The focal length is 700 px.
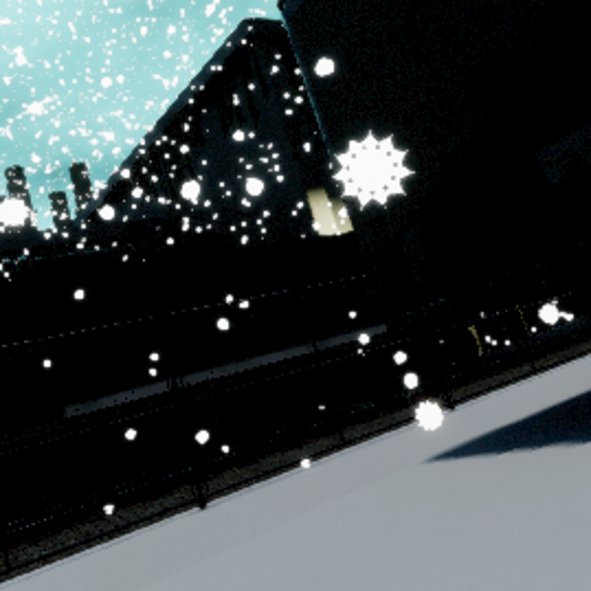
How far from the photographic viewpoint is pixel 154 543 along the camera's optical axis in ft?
22.2

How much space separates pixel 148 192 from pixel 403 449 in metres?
32.6

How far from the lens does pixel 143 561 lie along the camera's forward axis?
21.2 feet

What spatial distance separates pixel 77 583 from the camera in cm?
623

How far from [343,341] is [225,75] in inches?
722

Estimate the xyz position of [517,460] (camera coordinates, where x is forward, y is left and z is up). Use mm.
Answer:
(4055, -1190, -831)

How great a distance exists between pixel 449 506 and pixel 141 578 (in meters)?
3.60

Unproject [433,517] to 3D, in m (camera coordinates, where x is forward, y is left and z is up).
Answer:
(3.38, -0.61, -0.93)

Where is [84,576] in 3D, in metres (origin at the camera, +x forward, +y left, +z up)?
(6.32, 1.75, -2.22)

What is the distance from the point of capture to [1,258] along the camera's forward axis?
30242mm

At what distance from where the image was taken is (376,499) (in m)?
4.27

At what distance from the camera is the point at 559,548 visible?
2345 mm

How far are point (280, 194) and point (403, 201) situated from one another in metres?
25.1

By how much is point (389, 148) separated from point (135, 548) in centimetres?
620

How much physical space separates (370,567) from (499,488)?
0.96 meters

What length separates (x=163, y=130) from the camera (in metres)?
34.6

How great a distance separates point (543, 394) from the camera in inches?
418

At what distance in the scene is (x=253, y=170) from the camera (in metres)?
30.8
